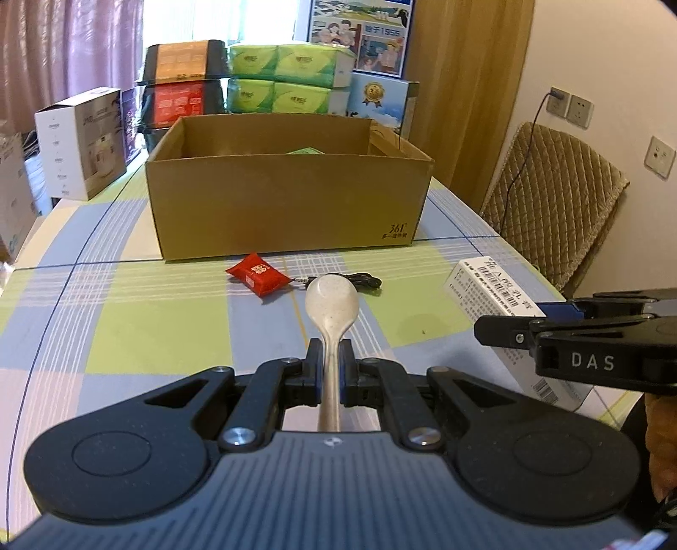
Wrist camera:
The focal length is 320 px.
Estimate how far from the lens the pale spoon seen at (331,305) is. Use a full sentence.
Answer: The distance between the lens and the pale spoon seen at (331,305) is 7.0 in.
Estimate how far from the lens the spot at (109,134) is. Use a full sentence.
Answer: The distance between the lens and the spot at (109,134) is 17.7 in.
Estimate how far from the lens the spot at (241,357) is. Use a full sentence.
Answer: The distance between the lens and the spot at (241,357) is 10.6 in.
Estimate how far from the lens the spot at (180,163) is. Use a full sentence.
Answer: The distance between the lens and the spot at (180,163) is 11.2 in.
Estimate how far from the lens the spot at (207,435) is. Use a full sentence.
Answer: The distance between the lens and the spot at (207,435) is 2.6 in.
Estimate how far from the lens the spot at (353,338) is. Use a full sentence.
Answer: The distance between the lens and the spot at (353,338) is 12.0 in.
